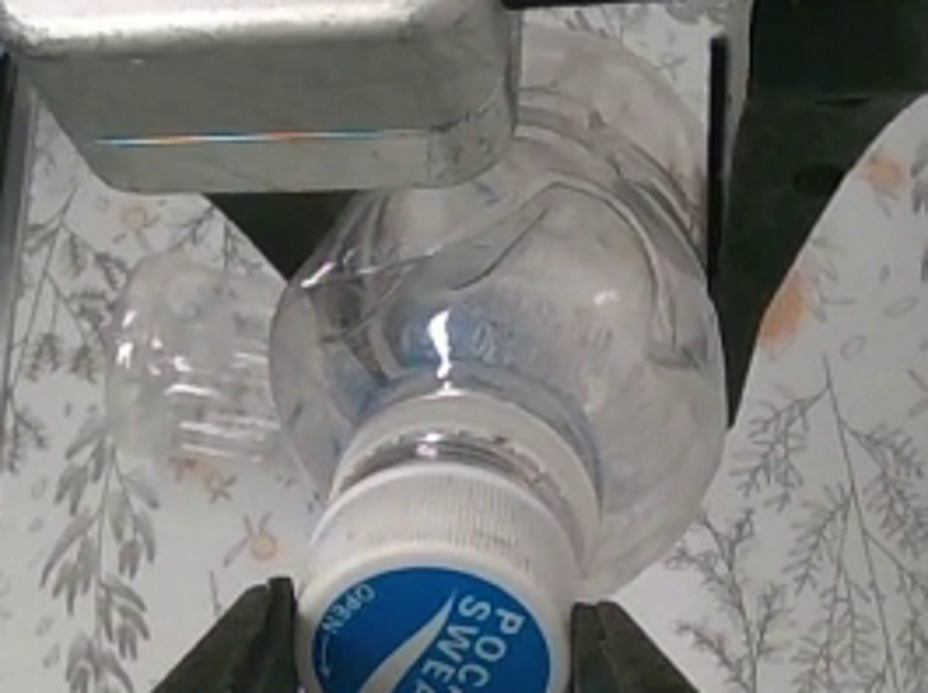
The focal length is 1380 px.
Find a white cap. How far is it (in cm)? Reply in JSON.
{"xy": [442, 565], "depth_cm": 13.6}
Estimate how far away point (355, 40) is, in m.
0.108
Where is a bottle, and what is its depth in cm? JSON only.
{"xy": [492, 344], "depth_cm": 17.5}
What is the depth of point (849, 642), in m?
0.437
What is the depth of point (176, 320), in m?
0.480
